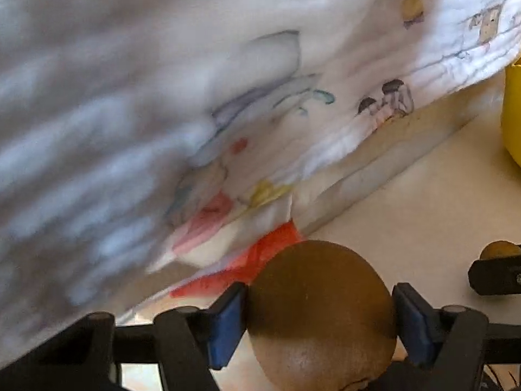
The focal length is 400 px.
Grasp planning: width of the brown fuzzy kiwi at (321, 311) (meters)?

0.053 meters

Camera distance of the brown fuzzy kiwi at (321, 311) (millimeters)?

129 millimeters

